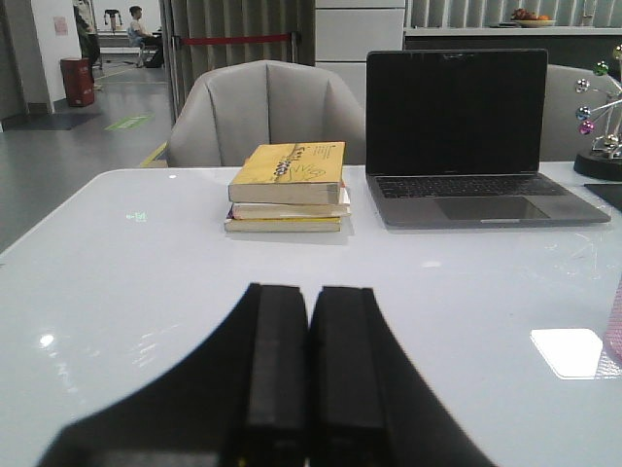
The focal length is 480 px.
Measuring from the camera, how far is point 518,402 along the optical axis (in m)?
0.350

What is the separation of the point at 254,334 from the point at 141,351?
354mm

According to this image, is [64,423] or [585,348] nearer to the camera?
[64,423]

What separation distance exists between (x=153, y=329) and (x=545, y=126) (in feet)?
3.313

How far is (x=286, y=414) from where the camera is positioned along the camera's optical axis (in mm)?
73

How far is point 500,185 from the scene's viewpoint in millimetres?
768

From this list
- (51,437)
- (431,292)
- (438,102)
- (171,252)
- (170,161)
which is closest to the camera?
(51,437)

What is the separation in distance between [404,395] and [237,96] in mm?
1123

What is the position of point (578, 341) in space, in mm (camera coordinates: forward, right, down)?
(416, 231, 112)

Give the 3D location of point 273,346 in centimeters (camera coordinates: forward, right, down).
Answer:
(9.0, -0.7, 2.5)

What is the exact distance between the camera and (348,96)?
3.781 feet

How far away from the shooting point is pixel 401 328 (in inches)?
17.05

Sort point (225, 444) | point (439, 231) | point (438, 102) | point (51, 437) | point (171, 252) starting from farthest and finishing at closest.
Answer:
point (438, 102) → point (439, 231) → point (171, 252) → point (51, 437) → point (225, 444)

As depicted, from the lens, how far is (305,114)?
3.805 ft

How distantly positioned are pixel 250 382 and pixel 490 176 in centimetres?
80.1

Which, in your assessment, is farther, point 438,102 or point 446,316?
point 438,102

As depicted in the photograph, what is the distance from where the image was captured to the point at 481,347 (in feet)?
1.336

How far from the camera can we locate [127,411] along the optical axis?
0.069 metres

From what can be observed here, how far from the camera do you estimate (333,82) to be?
3.832 ft

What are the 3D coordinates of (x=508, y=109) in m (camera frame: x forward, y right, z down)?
(0.809, 0.332, -0.172)

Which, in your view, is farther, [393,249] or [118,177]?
[118,177]

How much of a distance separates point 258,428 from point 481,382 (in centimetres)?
34.3

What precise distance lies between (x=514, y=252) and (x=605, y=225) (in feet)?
0.556
